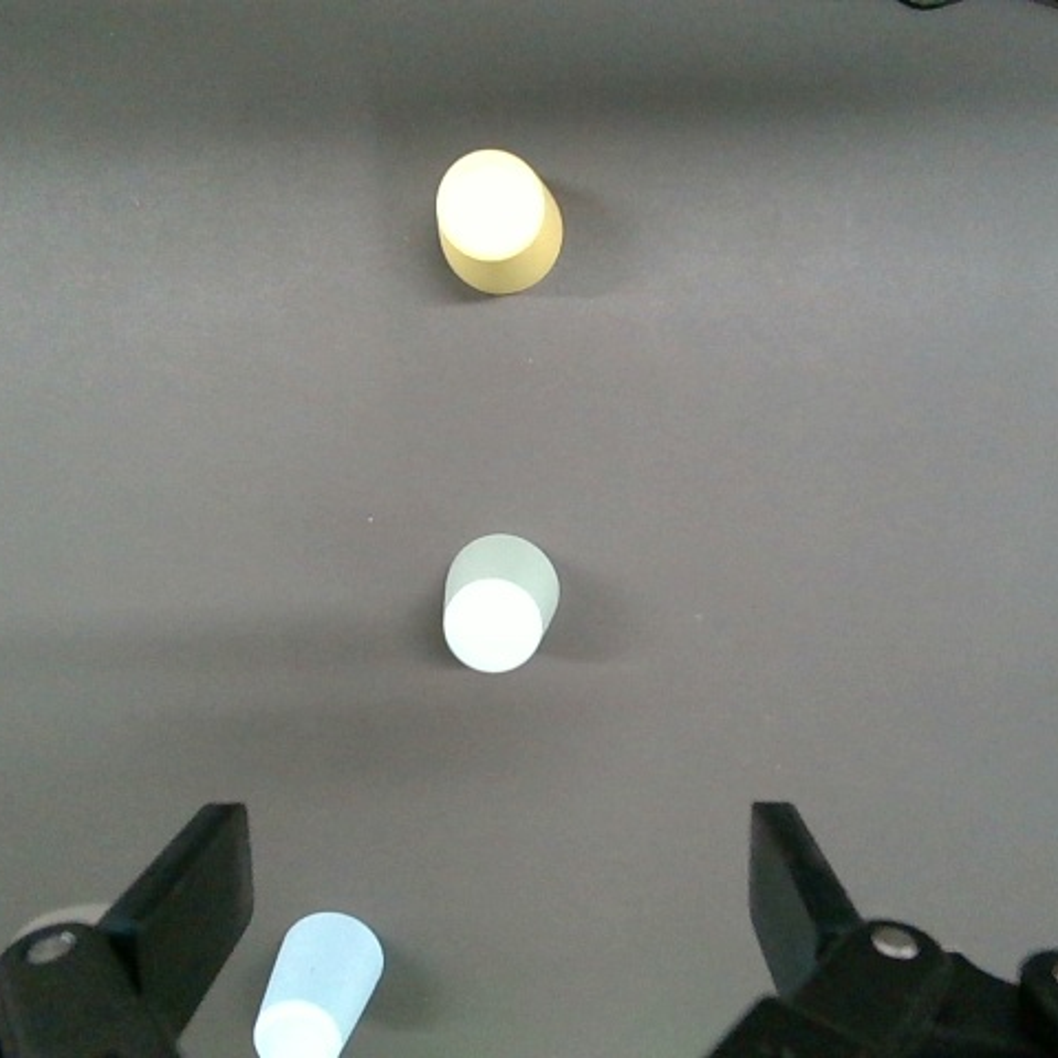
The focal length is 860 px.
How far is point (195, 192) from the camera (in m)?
0.530
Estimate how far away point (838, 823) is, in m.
0.597
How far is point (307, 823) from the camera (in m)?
0.607
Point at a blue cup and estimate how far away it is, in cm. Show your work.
Position in the image: (316, 986)
Opposite edges: (270, 975), (366, 1007)
Size in pixels = √((366 − 270)² + (1007 − 975)²) = 101 px
Physical size ≈ 6.9 cm
Distance = focal length × physical size ÷ size in pixels = 860 × 6.9 ÷ 101 = 58.8 cm
